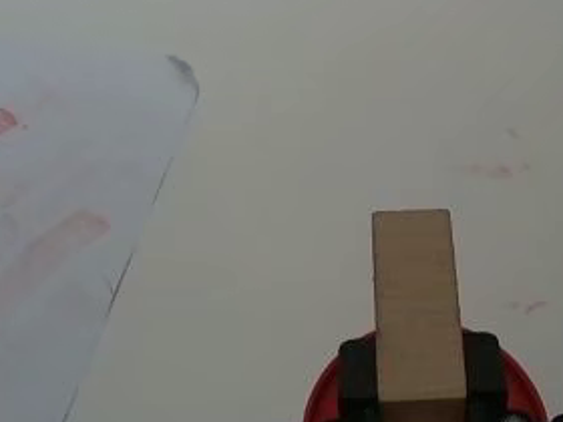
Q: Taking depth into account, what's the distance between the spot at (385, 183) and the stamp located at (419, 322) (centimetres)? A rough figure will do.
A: About 10 centimetres.
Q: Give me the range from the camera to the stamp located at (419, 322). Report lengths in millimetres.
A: Its depth is about 162 millimetres.
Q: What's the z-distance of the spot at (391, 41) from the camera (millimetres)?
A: Roughly 290 millimetres from the viewpoint.
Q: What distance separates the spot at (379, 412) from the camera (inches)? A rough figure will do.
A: That's 6 inches.
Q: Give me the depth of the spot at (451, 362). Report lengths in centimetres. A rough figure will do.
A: It's roughly 16 centimetres from the lens.
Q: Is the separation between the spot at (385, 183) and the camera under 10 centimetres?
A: no
